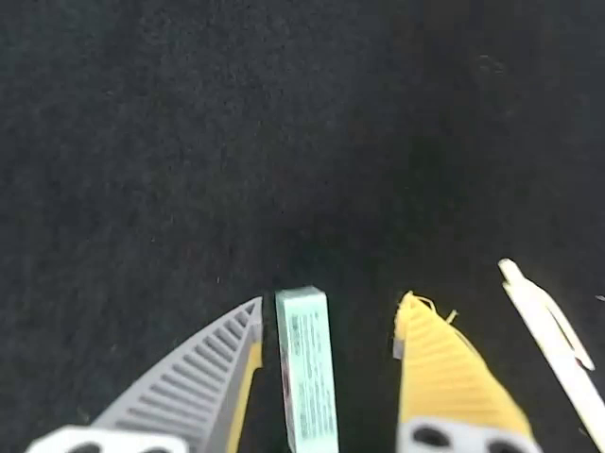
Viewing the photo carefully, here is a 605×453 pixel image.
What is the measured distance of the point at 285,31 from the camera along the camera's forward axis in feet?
0.547

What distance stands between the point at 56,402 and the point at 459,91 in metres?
0.197

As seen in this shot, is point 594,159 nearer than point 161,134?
No

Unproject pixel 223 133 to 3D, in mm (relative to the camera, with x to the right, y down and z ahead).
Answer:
(-26, -34, 162)

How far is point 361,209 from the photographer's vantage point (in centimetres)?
17.4

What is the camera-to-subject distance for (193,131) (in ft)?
0.524

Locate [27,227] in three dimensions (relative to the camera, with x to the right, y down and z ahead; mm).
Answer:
(-91, 2, 148)

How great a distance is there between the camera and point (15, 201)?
0.147 metres

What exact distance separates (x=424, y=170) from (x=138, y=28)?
0.123m

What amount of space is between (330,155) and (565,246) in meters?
0.118

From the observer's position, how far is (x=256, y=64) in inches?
6.47

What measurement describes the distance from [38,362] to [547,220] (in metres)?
0.213

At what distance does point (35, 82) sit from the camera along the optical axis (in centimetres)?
14.8

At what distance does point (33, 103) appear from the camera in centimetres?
14.8

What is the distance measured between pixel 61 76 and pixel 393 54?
0.413 feet

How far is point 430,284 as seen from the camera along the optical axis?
0.594ft

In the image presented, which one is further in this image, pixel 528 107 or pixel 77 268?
pixel 528 107

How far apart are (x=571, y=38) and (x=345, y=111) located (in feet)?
0.374

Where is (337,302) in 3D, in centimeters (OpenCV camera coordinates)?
(1.9, 3.2, 17.2)

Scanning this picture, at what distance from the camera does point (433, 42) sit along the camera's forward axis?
18.0cm
